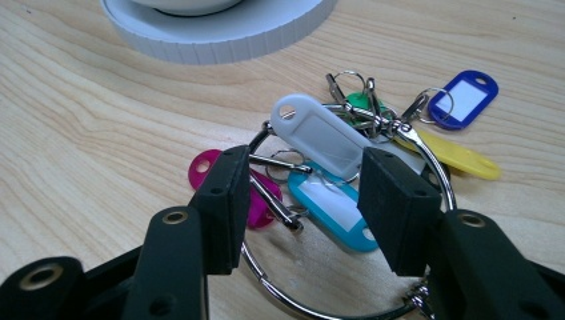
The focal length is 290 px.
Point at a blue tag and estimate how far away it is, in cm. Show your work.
Location: (472, 88)
Edge pixels: (448, 85), (477, 114)
Span in the image = √((477 - 448)² + (114 - 85)²) = 41 px
Physical span ≈ 2.1 cm
Distance from the camera = focal length × physical span / span in the image = 290 × 2.1 / 41 = 14.9 cm
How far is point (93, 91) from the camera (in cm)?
16.7
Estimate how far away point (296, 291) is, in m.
0.109
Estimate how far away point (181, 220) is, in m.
0.067
